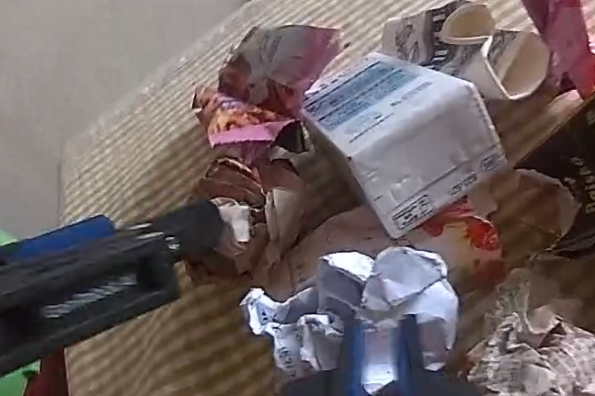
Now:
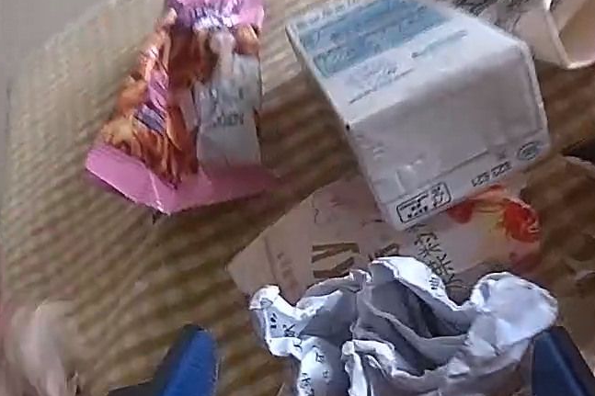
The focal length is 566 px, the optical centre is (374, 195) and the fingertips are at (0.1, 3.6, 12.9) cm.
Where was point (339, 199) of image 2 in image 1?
[351, 222]
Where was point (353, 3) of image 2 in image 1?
[345, 75]
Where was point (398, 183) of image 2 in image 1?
[392, 198]
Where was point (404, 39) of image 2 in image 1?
[385, 95]
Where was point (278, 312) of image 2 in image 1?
[265, 307]
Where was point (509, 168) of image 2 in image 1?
[476, 180]
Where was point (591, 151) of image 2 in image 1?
[534, 161]
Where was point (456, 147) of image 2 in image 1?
[431, 166]
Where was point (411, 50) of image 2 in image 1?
[390, 101]
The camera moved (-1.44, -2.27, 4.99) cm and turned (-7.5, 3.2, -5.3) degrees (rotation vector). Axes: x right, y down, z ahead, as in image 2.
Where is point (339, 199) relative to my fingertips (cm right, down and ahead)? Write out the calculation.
Match in image 1: (351, 222)
Lens distortion: small
Without the rotation = (351, 222) rotated by (7.5, -3.2, 5.3) degrees = (320, 144)
Shift in y = 144 − 199 = -55 px
Pixels from centre = 144 − 195 = -51 px
Depth = (focal length × move down − pixels from centre × move ahead) / shift = (566 × (-2.27) − (-51) × 4.99) / (-55) = (-1284.82 − (-254.49)) / (-55) = -1030.33 / (-55) = 18.7 cm
Right of the camera = (x − centre x) × depth / focal length = (339 − 374) × 18.7 / 566 = -1.2 cm
Down from the camera = (y − centre y) × depth / focal length = (199 − 195) × 18.7 / 566 = 0.1 cm
From the fingertips = (right, down, depth) − fingertips = (-1.2, 0.1, 18.7) − (0.1, 3.6, 12.9) = (-1.3, -3.5, 5.8) cm
Is that point where the fingertips would close? no
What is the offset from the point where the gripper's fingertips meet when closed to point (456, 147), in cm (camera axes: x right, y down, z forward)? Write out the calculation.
Match in image 1: (431, 166)
Lens distortion: small
Without the rotation = (431, 166) rotated by (7.5, -3.2, 5.3) degrees = (406, 95)
Shift in y = 95 − 147 = -52 px
Pixels from centre = 95 − 195 = -100 px
Depth = (focal length × move down − pixels from centre × move ahead) / shift = (566 × (-2.27) − (-100) × 4.99) / (-52) = (-1284.82 − (-499)) / (-52) = -785.82 / (-52) = 15.1 cm
Right of the camera = (x − centre x) × depth / focal length = (456 − 374) × 15.1 / 566 = 2.2 cm
Down from the camera = (y − centre y) × depth / focal length = (147 − 195) × 15.1 / 566 = -1.3 cm
From the fingertips = (right, down, depth) − fingertips = (2.2, -1.3, 15.1) − (0.1, 3.6, 12.9) = (2.1, -4.9, 2.2) cm
Is that point where the fingertips would close? no
